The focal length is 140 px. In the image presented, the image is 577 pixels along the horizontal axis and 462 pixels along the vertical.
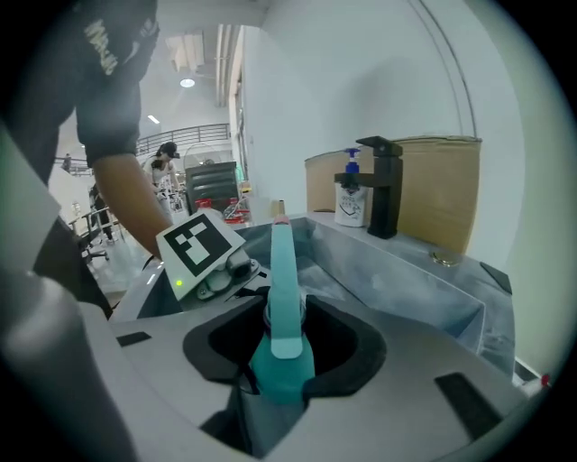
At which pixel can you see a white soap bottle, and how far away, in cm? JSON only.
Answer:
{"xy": [351, 195], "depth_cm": 27.6}

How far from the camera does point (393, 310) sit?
0.17m

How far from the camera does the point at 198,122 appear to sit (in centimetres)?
395.6

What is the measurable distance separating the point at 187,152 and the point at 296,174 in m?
5.71

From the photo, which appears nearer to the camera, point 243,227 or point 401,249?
point 401,249

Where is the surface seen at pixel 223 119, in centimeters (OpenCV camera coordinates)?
(-257.7, -439.7, 438.4)

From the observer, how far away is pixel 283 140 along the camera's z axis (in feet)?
2.61

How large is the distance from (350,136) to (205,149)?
604.0 cm

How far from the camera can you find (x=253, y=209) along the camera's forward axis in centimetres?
116.3

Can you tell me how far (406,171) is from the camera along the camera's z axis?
229mm

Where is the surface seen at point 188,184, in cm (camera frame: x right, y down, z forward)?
(-88.9, -39.3, 105.6)

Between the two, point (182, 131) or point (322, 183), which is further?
point (182, 131)

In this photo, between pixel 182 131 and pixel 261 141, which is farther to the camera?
pixel 182 131

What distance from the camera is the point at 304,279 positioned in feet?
1.12

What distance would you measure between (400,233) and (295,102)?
30.37 inches

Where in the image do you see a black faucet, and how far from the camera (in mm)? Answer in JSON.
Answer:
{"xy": [383, 185], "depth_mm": 182}

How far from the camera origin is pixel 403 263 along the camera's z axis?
6.25 inches

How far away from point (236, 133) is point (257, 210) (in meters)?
4.86

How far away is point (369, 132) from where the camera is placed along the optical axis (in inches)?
11.92
